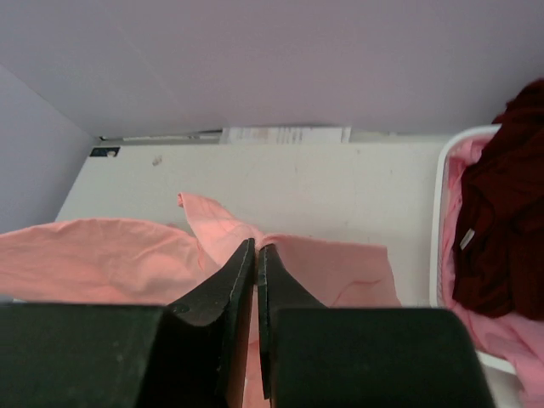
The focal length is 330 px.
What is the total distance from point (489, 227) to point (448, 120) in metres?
0.25

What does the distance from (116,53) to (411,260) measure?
2.314ft

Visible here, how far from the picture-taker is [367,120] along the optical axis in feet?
2.31

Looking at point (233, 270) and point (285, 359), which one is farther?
point (233, 270)

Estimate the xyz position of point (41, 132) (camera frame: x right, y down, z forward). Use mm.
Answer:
(-620, -206, 883)

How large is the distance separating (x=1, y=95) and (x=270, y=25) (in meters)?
0.69

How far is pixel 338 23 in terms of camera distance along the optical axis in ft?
1.70

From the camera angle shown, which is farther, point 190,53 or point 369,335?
point 190,53

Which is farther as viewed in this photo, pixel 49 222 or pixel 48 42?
pixel 49 222

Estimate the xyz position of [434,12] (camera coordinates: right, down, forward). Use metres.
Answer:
(0.230, -0.279, 0.466)

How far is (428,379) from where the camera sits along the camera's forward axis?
3.0cm

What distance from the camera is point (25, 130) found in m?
0.85

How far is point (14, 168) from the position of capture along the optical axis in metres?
0.83

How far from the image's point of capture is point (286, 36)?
1.845ft

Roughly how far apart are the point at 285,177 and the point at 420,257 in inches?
12.22

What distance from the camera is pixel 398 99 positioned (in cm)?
62.9

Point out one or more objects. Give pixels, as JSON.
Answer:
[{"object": "cloth", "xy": [331, 272]}]

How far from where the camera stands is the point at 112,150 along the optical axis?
950mm
